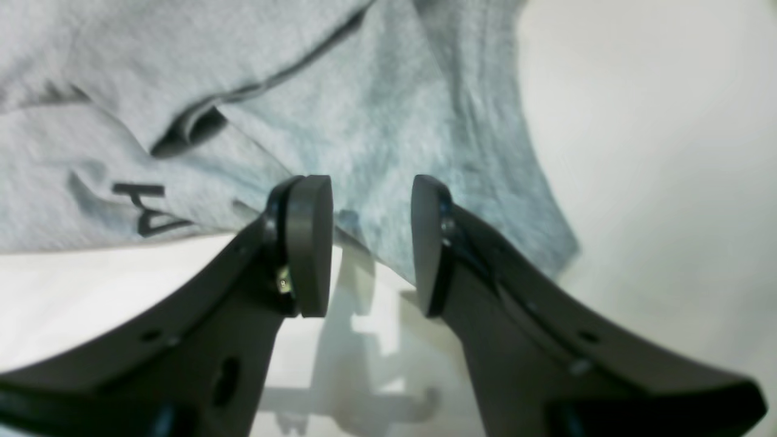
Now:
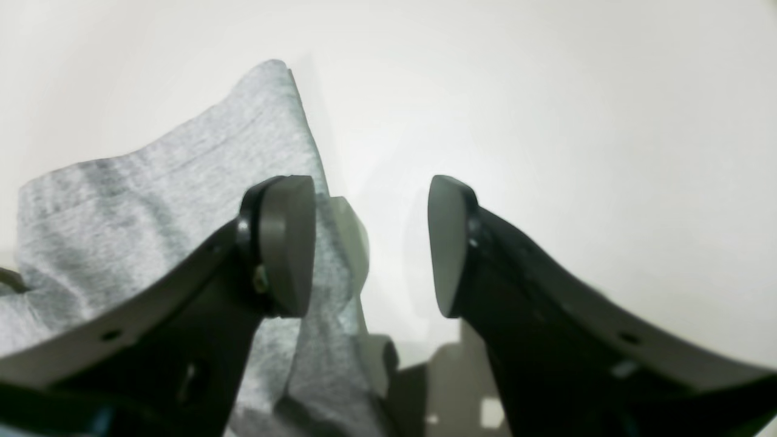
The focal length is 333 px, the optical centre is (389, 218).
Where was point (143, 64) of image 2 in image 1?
out of view
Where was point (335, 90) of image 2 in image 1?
out of view
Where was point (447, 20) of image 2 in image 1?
out of view
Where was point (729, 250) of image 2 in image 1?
out of view
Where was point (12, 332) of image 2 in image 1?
[80, 39]
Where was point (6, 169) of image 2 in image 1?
out of view
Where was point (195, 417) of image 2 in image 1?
on the gripper
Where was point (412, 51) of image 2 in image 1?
out of view
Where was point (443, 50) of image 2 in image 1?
out of view
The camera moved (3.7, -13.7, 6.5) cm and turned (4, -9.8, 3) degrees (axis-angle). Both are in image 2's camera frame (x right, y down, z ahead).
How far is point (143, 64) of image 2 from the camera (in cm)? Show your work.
In image 1: out of view, so can't triangulate
Depth by eye ≈ 17.1 cm
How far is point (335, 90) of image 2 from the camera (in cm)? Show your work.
In image 1: out of view, so can't triangulate
Depth by eye ≈ 14.4 cm
